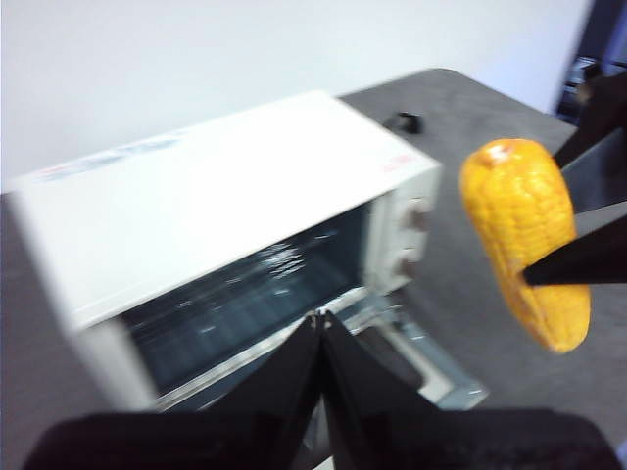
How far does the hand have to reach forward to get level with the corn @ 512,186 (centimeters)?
Roughly 7.2 cm
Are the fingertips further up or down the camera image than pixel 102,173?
Down
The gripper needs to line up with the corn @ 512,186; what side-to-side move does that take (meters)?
Right: 0.077 m
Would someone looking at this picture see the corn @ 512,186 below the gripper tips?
No
